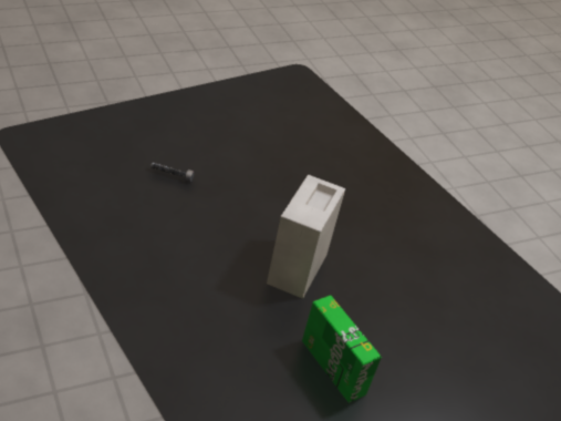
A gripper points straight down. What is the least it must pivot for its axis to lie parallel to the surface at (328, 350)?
0 deg

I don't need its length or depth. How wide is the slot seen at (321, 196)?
1.7 centimeters

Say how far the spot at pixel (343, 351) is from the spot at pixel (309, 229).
9.9 centimeters

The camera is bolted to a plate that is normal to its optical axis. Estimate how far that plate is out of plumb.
40 deg

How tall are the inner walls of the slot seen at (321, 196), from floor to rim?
0.7 centimeters

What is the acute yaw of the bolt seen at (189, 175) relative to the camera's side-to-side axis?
15 deg

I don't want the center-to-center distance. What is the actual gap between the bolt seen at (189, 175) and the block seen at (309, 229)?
11.6 centimeters

